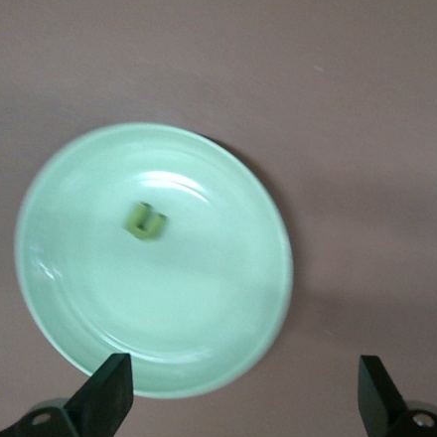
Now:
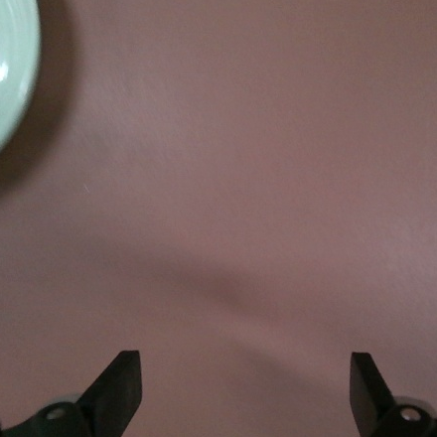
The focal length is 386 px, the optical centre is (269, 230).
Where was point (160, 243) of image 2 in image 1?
[398, 365]
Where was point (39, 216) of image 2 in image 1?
[299, 363]
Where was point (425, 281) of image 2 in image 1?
out of view
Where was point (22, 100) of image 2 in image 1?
[286, 296]
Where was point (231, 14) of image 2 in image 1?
[424, 171]
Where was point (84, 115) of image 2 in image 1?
[318, 282]
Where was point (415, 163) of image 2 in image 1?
out of view
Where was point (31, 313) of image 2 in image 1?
[308, 432]
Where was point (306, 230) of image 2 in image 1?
out of view
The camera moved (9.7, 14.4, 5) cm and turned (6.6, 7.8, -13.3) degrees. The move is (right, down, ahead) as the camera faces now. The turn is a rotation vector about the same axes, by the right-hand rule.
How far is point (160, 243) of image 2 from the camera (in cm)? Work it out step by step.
Same point in image 1: (398, 365)
Lens distortion: small
Without the rotation = (398, 365) rotated by (-6.6, -7.8, 13.3) degrees = (307, 433)
Disparity in y = 433 − 243 = 190 px
Pixels from centre = 433 − 230 = 203 px
Depth = (focal length × move down − pixels from centre × move ahead) ÷ disparity = (386 × 14.4 − 203 × 5) ÷ 190 = (5558.4 − 1015) ÷ 190 = 4543.4 ÷ 190 = 23.9 cm
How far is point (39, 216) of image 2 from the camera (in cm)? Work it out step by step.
Same point in image 1: (299, 363)
Lens distortion: small
Without the rotation = (299, 363) rotated by (-6.6, -7.8, 13.3) degrees = (209, 413)
Disparity in y = 413 − 216 = 197 px
Pixels from centre = 413 − 230 = 183 px
Depth = (focal length × move down − pixels from centre × move ahead) ÷ disparity = (386 × 14.4 − 183 × 5) ÷ 197 = (5558.4 − 915) ÷ 197 = 4643.4 ÷ 197 = 23.6 cm
